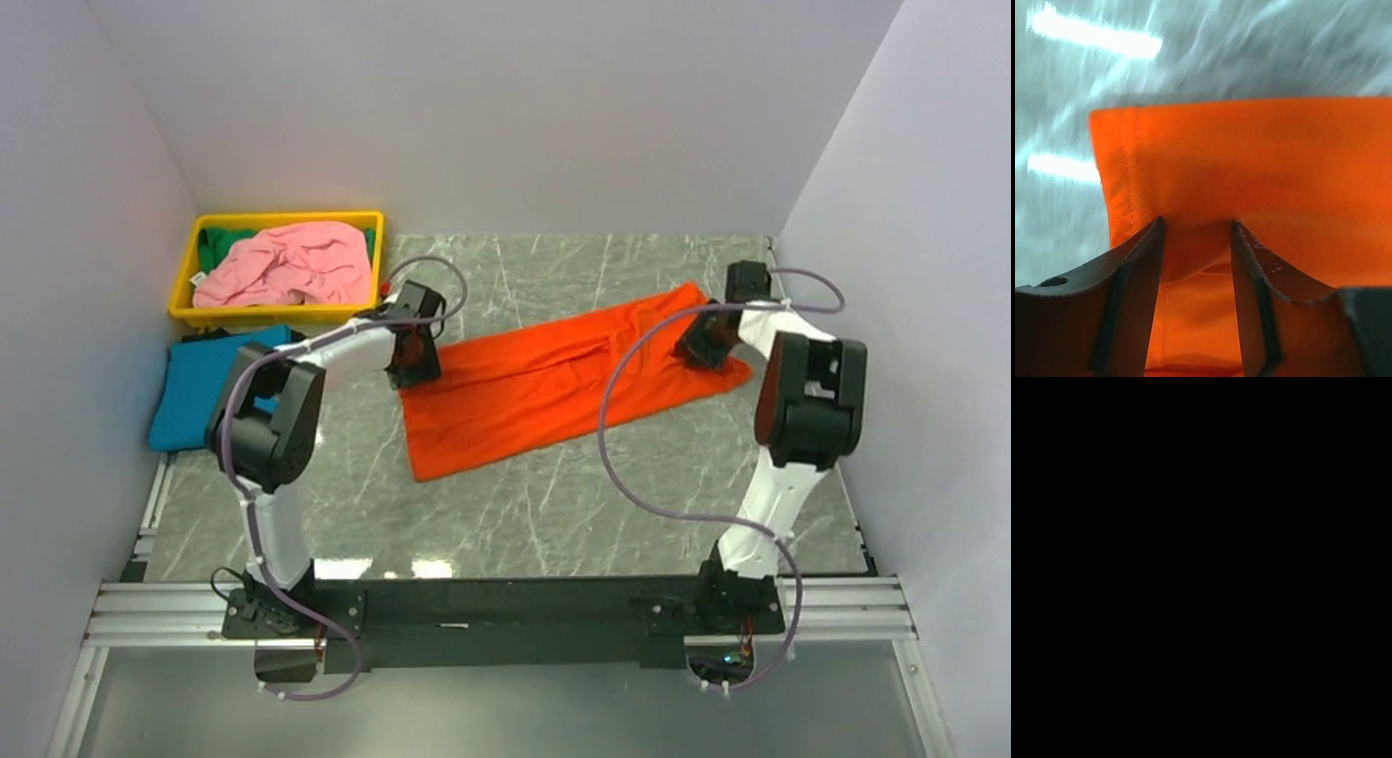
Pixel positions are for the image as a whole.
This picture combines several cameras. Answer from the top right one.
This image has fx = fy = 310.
the orange t-shirt @ (1288, 173) left-right relation to gripper	right
gripper approach offset of the orange t-shirt @ (1288, 173) (cm)	1.4
